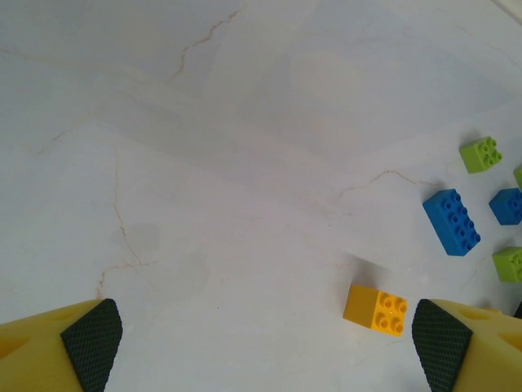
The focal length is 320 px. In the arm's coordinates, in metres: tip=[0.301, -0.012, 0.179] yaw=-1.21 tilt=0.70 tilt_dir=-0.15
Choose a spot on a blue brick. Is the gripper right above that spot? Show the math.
Blue brick: at (446, 211)
Where the gripper would land: (185, 273)
Offset right in the image ≈ 0.255 m
Offset up in the image ≈ 0.050 m
Image right, in the arm's axes = (cos(yaw), sin(yaw)) = (cos(-1.21), sin(-1.21)) = (0.353, -0.936)
Image up, in the arm's axes = (-sin(yaw), cos(yaw)) = (0.936, 0.353)
Move = offset right * image right + offset up * image up = 0.255 * (0.353, -0.936) + 0.050 * (0.936, 0.353) = (0.137, -0.221) m
New position = tip + move = (0.301, -0.012) + (0.137, -0.221) = (0.438, -0.233) m
Length of the move = sqrt(0.137^2 + (-0.221)^2) = 0.260 m
Lined up (within 0.02 m)? 0.260 >= 0.02, so no
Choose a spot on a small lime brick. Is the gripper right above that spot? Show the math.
Small lime brick: at (481, 155)
Where the gripper would land: (185, 273)
Offset right in the image ≈ 0.314 m
Offset up in the image ≈ 0.113 m
Image right, in the arm's axes = (cos(yaw), sin(yaw)) = (cos(-1.21), sin(-1.21)) = (0.353, -0.936)
Image up, in the arm's axes = (-sin(yaw), cos(yaw)) = (0.936, 0.353)
Move = offset right * image right + offset up * image up = 0.314 * (0.353, -0.936) + 0.113 * (0.936, 0.353) = (0.217, -0.254) m
New position = tip + move = (0.301, -0.012) + (0.217, -0.254) = (0.518, -0.266) m
Length of the move = sqrt(0.217^2 + (-0.254)^2) = 0.334 m
Lined up (within 0.02 m)? 0.334 >= 0.02, so no
